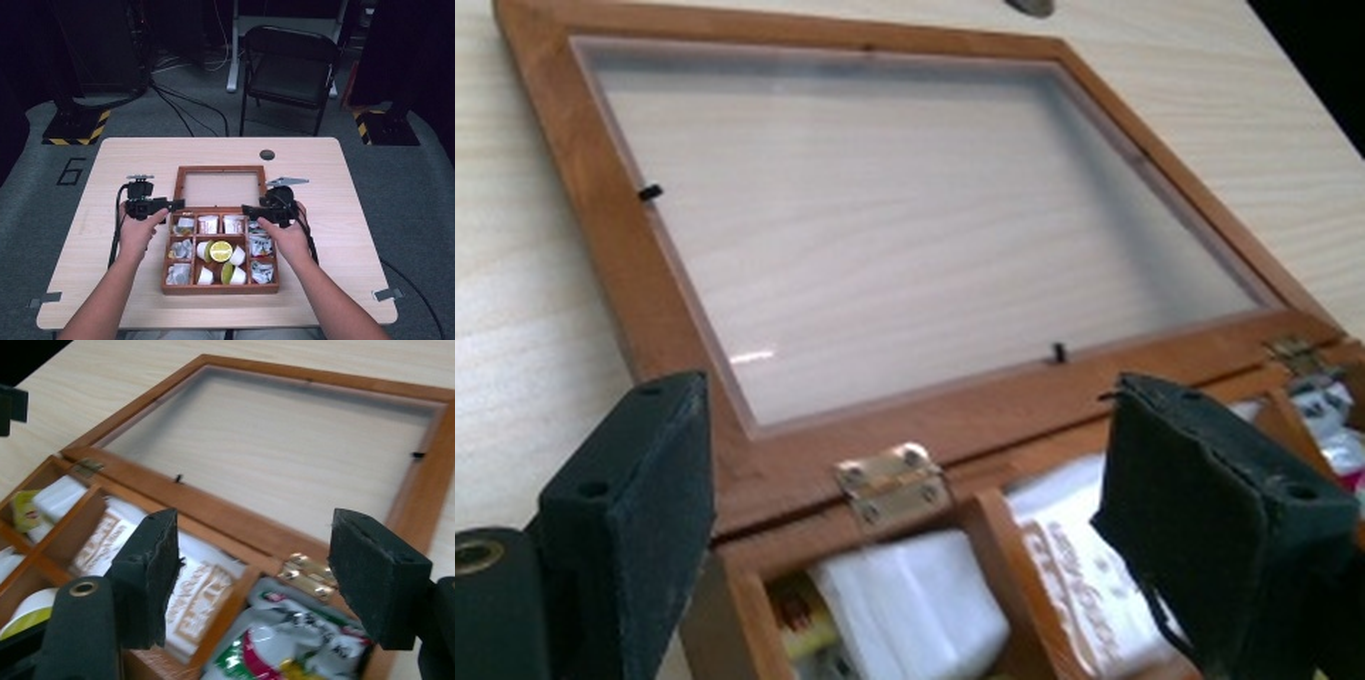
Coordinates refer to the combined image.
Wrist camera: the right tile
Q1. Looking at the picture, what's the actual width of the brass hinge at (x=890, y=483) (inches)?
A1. Something like 0.6 inches.

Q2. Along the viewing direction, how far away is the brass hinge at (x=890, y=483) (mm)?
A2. Roughly 157 millimetres from the viewpoint.

